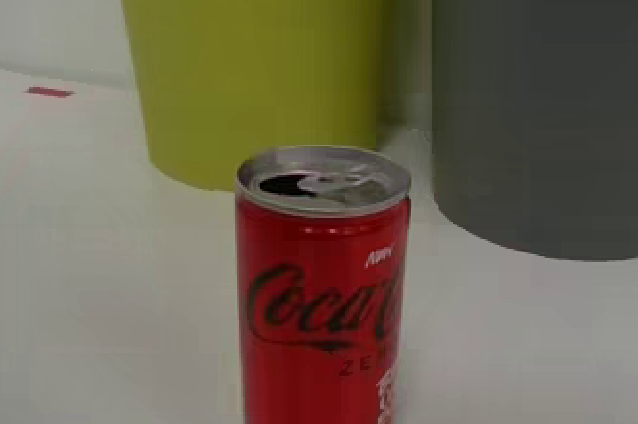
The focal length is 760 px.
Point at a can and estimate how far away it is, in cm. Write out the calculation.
Location: (322, 317)
Opposite edges: (239, 318), (399, 318)
Span in pixels = 399 - 239 = 160 px
Physical span ~ 4.9 cm
Distance from the camera = focal length * physical span / span in pixels = 760 * 4.9 / 160 = 23.3 cm
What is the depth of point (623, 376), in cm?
31.7
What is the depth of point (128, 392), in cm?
29.4
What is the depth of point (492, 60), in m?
0.382
